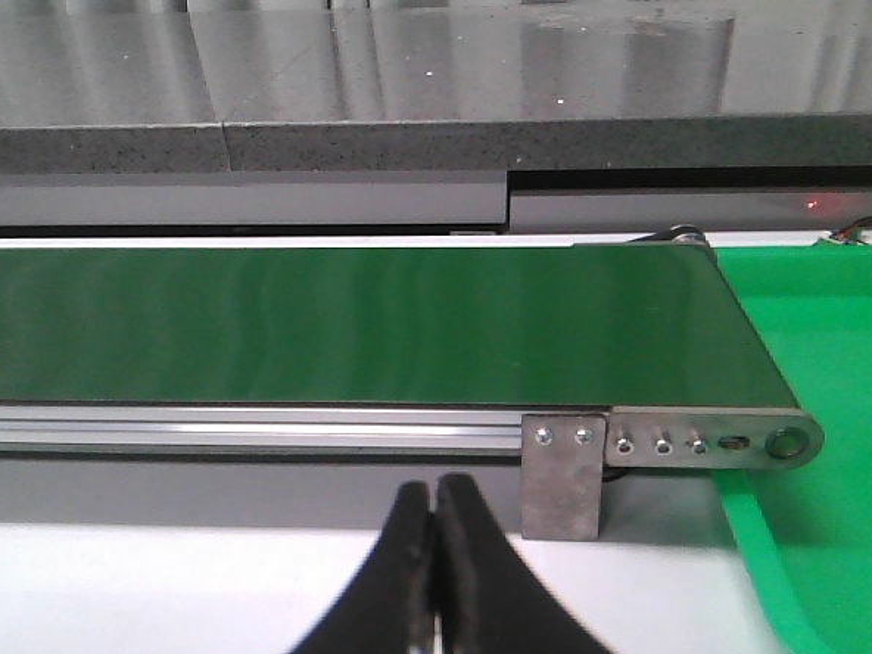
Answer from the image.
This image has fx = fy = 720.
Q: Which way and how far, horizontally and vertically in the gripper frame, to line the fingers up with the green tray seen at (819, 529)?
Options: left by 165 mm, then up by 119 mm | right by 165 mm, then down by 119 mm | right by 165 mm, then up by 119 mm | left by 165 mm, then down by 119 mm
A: right by 165 mm, then down by 119 mm
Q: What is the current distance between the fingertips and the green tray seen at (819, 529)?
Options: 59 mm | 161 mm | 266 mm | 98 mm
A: 266 mm
